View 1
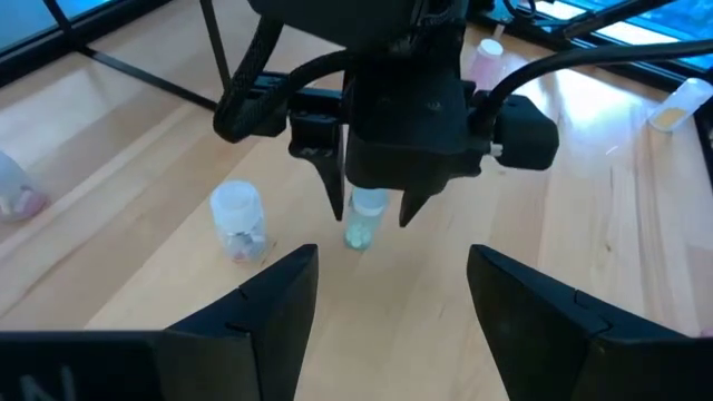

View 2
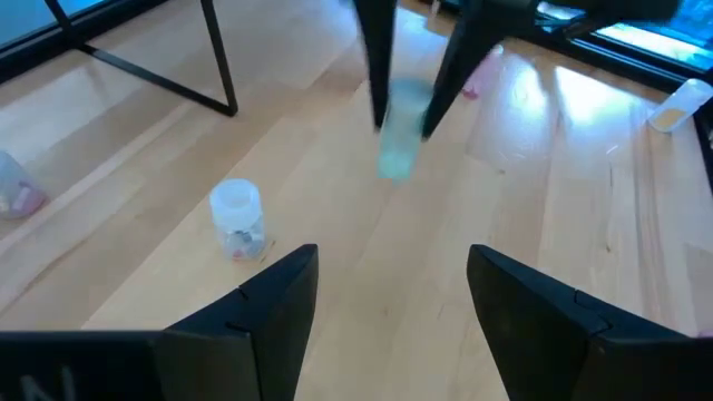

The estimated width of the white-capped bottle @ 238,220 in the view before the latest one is 33 millimeters.
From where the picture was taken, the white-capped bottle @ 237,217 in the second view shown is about 235 millimeters away.
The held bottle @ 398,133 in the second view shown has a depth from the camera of 206 millimeters.
